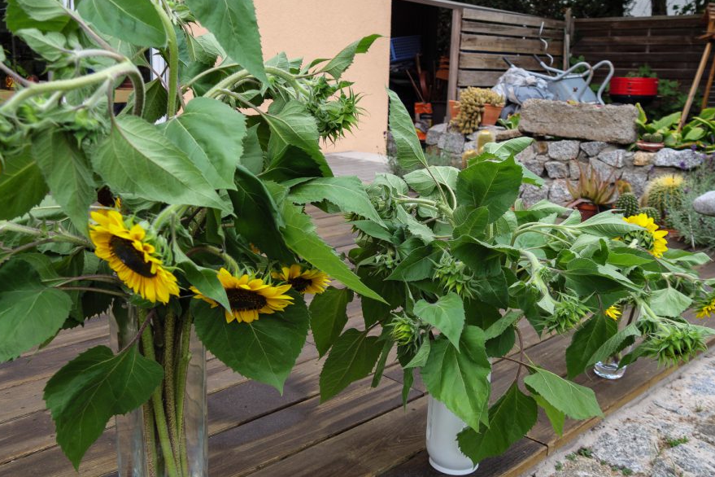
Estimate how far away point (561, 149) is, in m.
4.551
